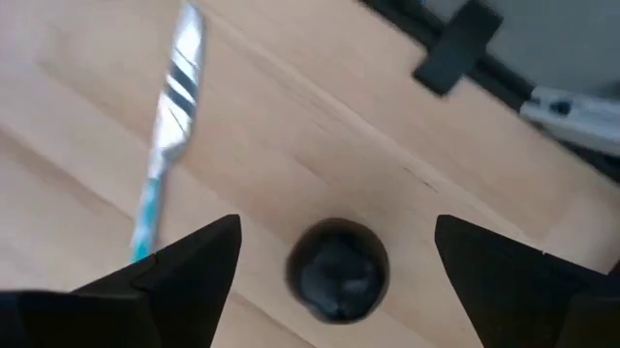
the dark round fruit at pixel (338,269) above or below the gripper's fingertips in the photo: Below.
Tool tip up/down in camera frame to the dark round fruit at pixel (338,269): Down.
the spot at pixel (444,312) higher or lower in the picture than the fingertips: Lower.
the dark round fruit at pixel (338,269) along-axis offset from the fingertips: 0.03 m.
